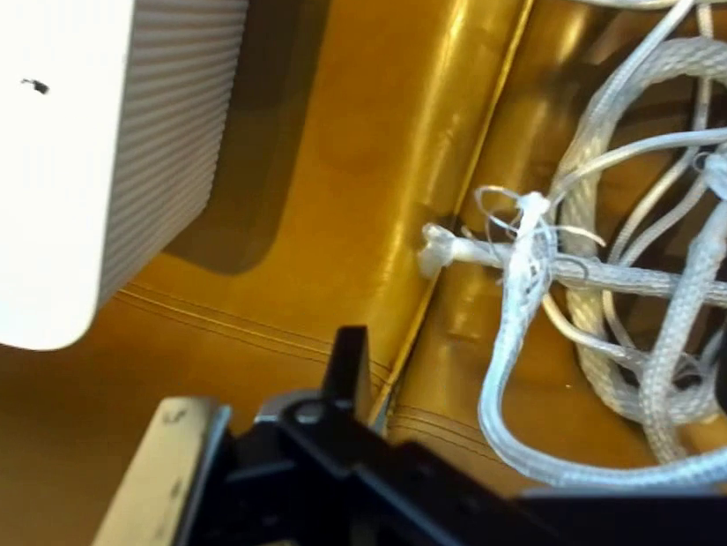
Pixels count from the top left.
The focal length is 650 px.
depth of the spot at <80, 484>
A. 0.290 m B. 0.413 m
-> A
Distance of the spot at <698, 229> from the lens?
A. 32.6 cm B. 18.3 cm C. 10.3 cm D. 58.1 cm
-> A
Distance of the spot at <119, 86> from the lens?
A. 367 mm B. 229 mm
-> B
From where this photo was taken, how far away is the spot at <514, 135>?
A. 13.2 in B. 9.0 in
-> A
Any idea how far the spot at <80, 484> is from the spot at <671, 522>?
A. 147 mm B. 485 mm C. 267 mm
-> C
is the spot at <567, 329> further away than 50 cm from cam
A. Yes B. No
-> B
